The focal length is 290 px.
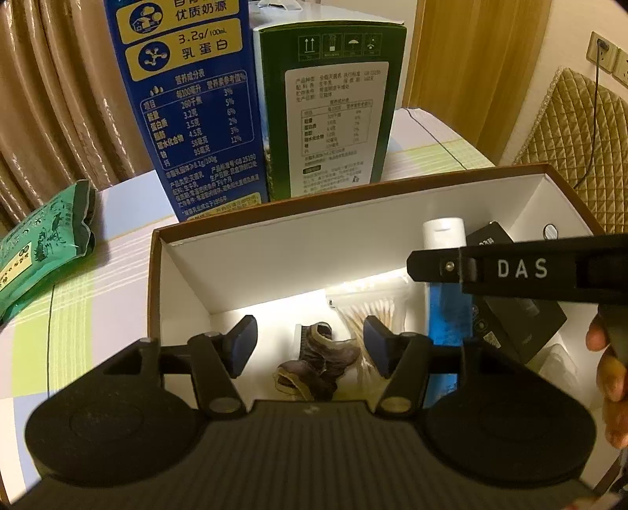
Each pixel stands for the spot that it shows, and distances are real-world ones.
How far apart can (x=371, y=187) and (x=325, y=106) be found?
0.09 m

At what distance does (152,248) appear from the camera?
0.491ft

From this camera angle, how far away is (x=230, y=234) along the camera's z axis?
17.5 cm

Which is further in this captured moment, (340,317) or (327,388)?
(340,317)

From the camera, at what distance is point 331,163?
0.27 meters

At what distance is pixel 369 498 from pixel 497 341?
21.2 cm

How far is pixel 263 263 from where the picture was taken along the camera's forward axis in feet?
0.68

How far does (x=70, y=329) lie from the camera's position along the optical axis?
229 millimetres

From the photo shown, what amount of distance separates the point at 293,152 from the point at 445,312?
0.18 metres

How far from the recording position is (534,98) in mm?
576

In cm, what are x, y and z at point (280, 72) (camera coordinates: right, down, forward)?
(-2.1, -12.7, 18.2)

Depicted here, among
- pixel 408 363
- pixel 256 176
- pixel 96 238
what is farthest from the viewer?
pixel 96 238

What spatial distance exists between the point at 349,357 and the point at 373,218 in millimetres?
97

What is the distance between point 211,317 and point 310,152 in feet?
0.57

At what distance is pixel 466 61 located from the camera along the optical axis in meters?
0.44

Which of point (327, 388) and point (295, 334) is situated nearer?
point (327, 388)

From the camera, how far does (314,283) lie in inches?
9.80

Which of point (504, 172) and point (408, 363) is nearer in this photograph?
point (408, 363)

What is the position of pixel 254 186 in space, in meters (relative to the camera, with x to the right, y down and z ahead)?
(-0.053, -0.060, 0.266)

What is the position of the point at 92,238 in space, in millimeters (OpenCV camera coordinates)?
(-252, -14, 270)

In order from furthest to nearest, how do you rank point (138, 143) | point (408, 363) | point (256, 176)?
point (138, 143) → point (256, 176) → point (408, 363)

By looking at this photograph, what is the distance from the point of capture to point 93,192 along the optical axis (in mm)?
339

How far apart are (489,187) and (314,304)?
0.18 m
